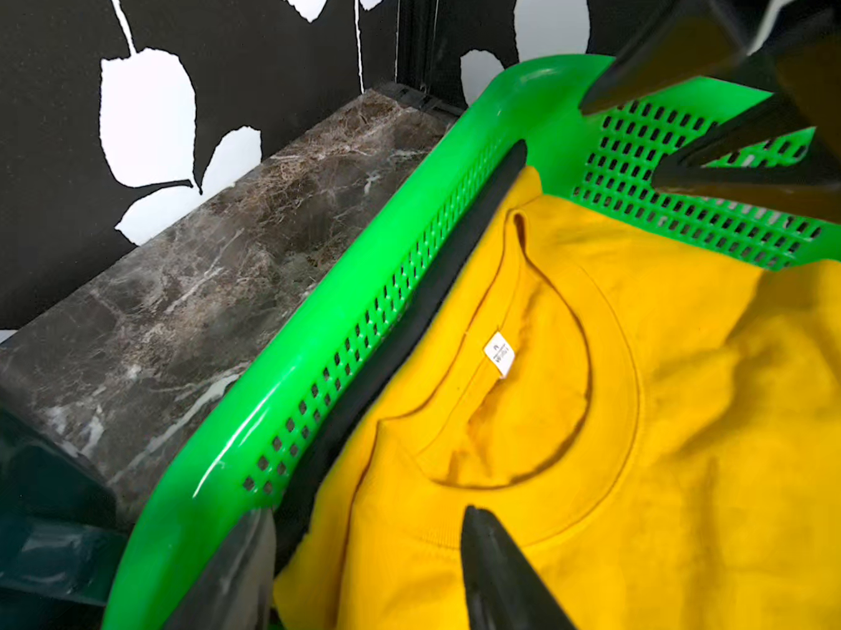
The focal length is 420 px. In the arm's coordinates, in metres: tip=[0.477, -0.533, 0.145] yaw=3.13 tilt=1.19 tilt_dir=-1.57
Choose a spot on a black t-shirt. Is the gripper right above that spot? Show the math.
Black t-shirt: pixel (470, 232)
Going straight down, the gripper lands at: (373, 578)
Error right in the picture ≈ 0.051 m
Error up in the picture ≈ 0.137 m
Picture right, in the arm's axes = (cos(yaw), sin(yaw)) = (cos(3.13), sin(3.13)) = (-1.000, 0.012)
Picture up, in the arm's axes = (-sin(yaw), cos(yaw)) = (-0.012, -1.000)
Move = error right · picture right + error up · picture up = 0.051 · (-1.000, 0.012) + 0.137 · (-0.012, -1.000) = (-0.053, -0.136) m
New position = tip + move = (0.477, -0.533) + (-0.053, -0.136) = (0.424, -0.669) m
Length of the move = √((-0.053)² + (-0.136)²) = 0.146 m
Lined up (within 0.02 m)? 0.146 ≥ 0.02, so no
